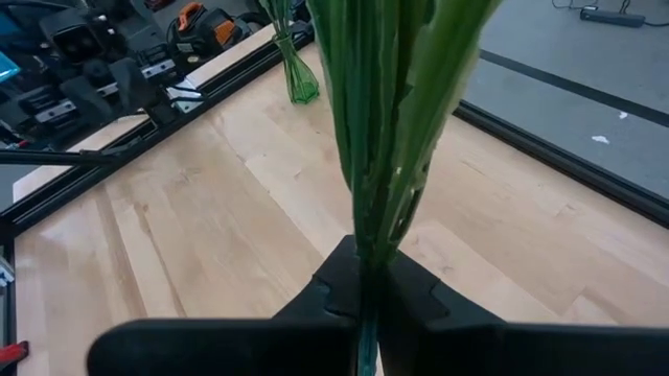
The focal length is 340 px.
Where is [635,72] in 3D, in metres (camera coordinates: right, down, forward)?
(1.446, -0.569, 1.617)

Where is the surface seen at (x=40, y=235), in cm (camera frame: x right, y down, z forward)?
(-54.6, 8.4, 61.7)

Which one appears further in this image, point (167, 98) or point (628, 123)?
point (628, 123)

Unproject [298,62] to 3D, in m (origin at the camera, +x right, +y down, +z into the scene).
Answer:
(-0.067, -0.229, 0.601)

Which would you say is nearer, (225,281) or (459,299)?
(459,299)

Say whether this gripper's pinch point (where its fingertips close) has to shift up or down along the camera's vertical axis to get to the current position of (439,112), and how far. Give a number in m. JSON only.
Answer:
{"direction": "up", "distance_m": 0.035}

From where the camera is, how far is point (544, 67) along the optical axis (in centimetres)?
180.1

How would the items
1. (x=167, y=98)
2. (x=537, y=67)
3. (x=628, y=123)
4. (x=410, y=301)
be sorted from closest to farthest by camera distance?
(x=410, y=301) < (x=167, y=98) < (x=628, y=123) < (x=537, y=67)

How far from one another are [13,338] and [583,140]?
1895 millimetres

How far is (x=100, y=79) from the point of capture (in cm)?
41.1

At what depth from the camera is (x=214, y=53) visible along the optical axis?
1.711m

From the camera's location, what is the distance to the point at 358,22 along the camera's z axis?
66 millimetres

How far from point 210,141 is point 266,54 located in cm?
25.8

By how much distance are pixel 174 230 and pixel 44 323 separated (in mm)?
222

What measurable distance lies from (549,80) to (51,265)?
6.852 ft

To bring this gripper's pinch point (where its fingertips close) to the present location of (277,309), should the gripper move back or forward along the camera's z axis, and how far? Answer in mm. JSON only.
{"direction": "forward", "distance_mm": 312}

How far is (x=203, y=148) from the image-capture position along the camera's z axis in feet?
2.127

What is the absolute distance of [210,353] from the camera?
3.5 cm

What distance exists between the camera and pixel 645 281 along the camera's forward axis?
340mm

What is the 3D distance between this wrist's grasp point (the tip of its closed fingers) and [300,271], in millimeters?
351

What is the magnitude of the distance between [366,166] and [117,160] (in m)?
0.739

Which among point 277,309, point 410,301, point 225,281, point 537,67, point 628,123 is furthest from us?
point 537,67

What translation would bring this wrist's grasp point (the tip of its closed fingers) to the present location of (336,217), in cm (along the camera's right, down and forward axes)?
(-1.0, 2.0, 37.1)

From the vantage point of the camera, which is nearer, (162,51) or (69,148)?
(162,51)

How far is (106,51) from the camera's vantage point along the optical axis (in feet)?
1.371

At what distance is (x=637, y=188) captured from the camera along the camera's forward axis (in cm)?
38.2

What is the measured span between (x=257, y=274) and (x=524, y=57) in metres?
2.031
